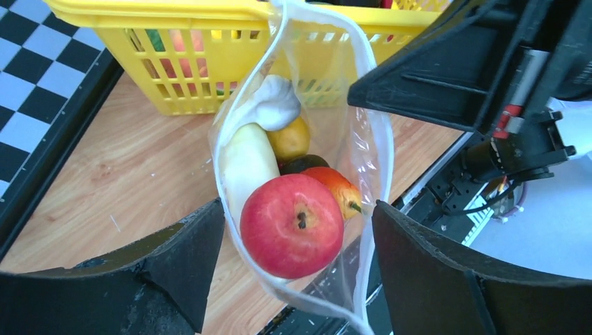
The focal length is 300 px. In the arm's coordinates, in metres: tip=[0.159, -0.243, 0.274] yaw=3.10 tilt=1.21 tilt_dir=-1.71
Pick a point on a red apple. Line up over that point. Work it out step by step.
Red apple: pixel (290, 216)
Spot straight below the gripper: (279, 220)
Gap right in the image ≈ 0.008 m
Gap up in the image ≈ 0.003 m
Image right, in the arm's axes = (cos(yaw), sin(yaw)) = (cos(3.10), sin(3.10)) = (-0.999, 0.042)
Image up, in the arm's axes = (-sin(yaw), cos(yaw)) = (-0.042, -0.999)
Move = gap right * image right + gap up * image up = 0.008 * (-0.999, 0.042) + 0.003 * (-0.042, -0.999) = (-0.008, -0.003) m
Goal = tip + move = (0.159, -0.243) + (-0.008, -0.003) = (0.151, -0.246) m
Length of the move = sqrt((-0.008)^2 + (-0.003)^2) = 0.009 m
Already lined up (within 0.02 m)? 0.009 < 0.02, so yes
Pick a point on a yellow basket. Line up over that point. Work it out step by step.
Yellow basket: pixel (216, 45)
Spot straight below the gripper: (279, 220)
Gap right in the image ≈ -0.053 m
Gap up in the image ≈ 0.142 m
Image right, in the arm's axes = (cos(yaw), sin(yaw)) = (cos(3.10), sin(3.10)) = (-0.999, 0.042)
Image up, in the arm's axes = (-sin(yaw), cos(yaw)) = (-0.042, -0.999)
Move = gap right * image right + gap up * image up = -0.053 * (-0.999, 0.042) + 0.142 * (-0.042, -0.999) = (0.047, -0.144) m
Goal = tip + move = (0.159, -0.243) + (0.047, -0.144) = (0.206, -0.387) m
Length of the move = sqrt(0.047^2 + (-0.144)^2) = 0.151 m
Already lined up (within 0.02 m)? 0.151 >= 0.02, so no
